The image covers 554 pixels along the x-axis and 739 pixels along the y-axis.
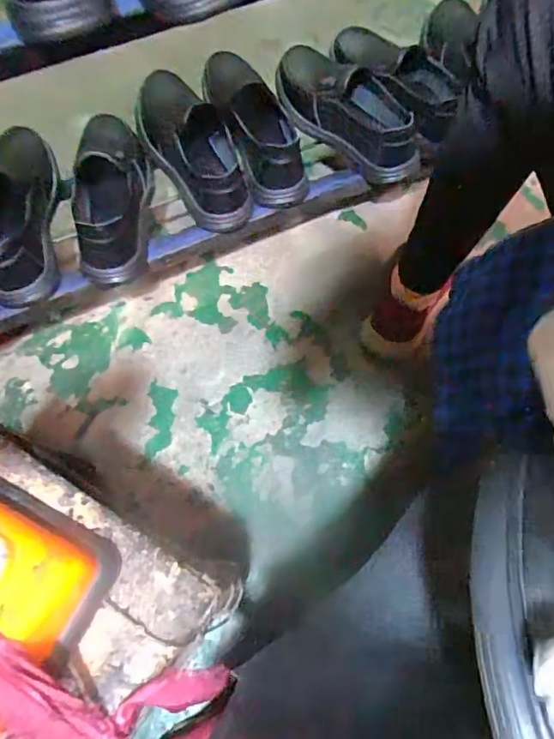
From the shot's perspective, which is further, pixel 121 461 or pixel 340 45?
pixel 340 45

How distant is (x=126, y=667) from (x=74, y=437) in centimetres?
44.2

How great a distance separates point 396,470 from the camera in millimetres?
691

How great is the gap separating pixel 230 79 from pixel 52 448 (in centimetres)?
67.3

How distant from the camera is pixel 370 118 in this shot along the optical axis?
79.8 centimetres

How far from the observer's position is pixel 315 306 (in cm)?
81.8

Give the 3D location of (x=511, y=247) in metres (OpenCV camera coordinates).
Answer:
(0.189, -0.098, 0.422)

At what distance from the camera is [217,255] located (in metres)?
0.861

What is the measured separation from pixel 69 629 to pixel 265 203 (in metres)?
0.603

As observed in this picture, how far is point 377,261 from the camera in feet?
2.866

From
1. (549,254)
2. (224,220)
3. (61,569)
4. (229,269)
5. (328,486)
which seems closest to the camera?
(61,569)

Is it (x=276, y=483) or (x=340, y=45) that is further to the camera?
(x=340, y=45)

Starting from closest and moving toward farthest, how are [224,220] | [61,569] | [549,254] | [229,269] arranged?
[61,569]
[549,254]
[224,220]
[229,269]

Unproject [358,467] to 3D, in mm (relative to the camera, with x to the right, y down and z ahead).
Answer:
(108, 130, 695)

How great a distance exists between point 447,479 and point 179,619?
1.427 feet

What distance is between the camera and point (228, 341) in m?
0.796

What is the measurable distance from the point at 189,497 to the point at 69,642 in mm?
338

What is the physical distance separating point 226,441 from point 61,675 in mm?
395

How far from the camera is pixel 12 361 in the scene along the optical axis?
79.7 cm

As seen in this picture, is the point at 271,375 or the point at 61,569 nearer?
the point at 61,569

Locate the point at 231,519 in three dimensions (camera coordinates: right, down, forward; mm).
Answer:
(-58, 191, 663)

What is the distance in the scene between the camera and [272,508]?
0.665 metres

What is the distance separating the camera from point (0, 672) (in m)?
0.286
